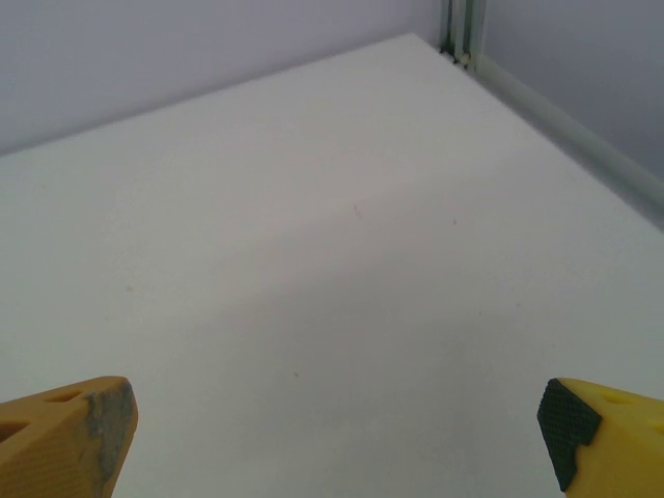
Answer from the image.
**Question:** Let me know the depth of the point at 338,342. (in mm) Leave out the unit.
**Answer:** 217

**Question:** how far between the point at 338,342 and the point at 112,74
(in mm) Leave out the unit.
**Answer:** 365

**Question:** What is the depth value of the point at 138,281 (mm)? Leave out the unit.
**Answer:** 266

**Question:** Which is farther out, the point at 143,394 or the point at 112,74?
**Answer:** point at 112,74

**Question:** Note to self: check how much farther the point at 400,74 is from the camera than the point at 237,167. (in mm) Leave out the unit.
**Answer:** 64

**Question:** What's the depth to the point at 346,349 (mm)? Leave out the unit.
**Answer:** 214

